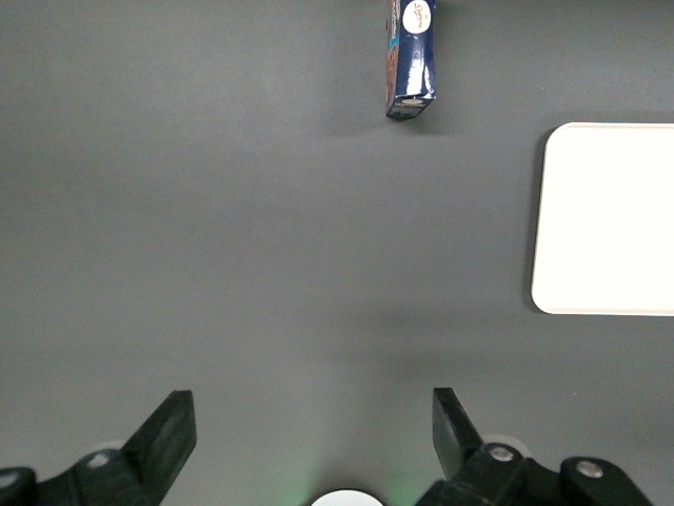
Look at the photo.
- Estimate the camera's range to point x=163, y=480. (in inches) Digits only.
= 4.9
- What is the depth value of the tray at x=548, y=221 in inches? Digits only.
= 22.0
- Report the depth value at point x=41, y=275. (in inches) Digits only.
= 22.8
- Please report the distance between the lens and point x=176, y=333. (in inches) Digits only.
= 23.6
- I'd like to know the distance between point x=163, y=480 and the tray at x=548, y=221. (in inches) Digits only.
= 22.2
